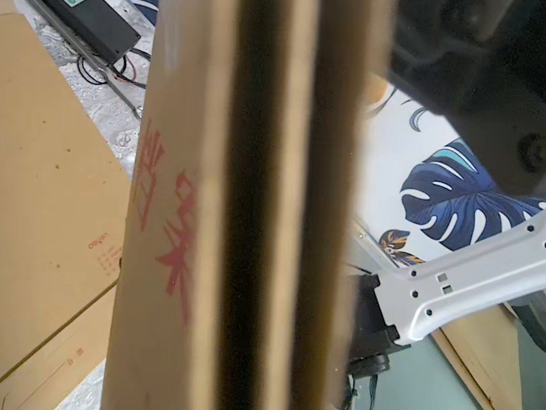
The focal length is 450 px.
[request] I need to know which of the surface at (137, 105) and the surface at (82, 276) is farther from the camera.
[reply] surface at (137, 105)
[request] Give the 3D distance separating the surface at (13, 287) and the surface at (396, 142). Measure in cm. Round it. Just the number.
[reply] 57
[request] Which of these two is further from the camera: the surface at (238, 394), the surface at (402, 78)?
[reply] surface at (402, 78)
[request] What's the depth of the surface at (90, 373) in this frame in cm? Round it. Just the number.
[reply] 40
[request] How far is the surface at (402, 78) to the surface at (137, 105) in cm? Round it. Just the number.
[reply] 49
